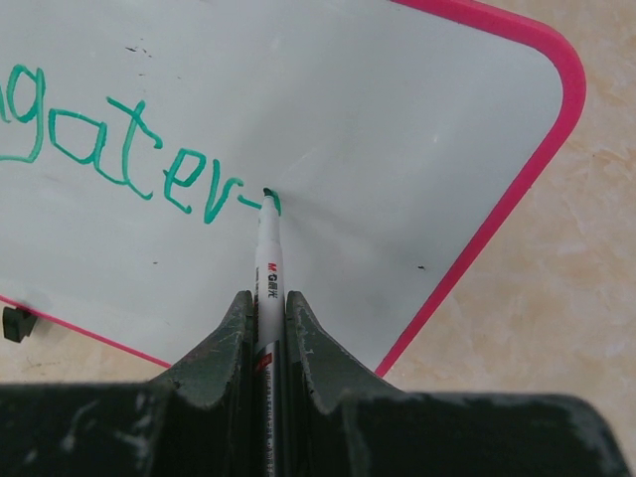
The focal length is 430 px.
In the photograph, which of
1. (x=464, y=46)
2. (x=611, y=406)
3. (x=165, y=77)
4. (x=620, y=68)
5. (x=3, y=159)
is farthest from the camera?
(x=620, y=68)

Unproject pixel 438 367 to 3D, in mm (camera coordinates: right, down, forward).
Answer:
(94, 101, 344)

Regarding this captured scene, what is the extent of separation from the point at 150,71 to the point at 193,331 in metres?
0.165

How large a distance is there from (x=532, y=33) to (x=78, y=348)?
1.182 ft

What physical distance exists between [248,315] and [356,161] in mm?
79

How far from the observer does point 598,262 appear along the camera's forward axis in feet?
1.167

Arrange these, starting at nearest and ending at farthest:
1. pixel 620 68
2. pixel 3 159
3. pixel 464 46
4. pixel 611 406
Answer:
pixel 464 46
pixel 3 159
pixel 611 406
pixel 620 68

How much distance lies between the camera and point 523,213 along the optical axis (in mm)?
358

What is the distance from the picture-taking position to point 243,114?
0.162 metres

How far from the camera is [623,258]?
357 mm

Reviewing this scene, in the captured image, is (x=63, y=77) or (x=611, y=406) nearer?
(x=63, y=77)

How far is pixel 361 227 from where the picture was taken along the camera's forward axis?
182 mm

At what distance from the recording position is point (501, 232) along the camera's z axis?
35.6cm

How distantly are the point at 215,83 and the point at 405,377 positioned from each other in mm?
271

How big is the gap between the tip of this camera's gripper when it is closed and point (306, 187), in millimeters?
52

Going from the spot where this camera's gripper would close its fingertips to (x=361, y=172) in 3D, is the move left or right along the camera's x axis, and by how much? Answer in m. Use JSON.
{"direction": "right", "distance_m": 0.031}

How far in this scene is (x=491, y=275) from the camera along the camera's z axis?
13.87 inches

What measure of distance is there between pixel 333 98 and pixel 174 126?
6.8 cm

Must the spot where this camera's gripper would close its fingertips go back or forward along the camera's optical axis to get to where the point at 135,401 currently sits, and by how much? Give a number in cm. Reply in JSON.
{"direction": "back", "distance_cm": 11.6}

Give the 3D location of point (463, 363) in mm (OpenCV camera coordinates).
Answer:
(113, 98, 344)

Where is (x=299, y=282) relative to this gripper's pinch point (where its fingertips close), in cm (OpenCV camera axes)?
(0.6, 0.0, 6.4)

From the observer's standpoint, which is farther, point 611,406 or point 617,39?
point 617,39

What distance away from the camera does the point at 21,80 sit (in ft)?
0.577

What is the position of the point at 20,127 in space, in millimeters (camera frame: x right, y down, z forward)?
(-142, -53, 193)

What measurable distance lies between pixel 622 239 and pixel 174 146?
355 millimetres

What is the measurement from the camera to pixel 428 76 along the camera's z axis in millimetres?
139

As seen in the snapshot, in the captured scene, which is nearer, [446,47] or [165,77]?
[446,47]
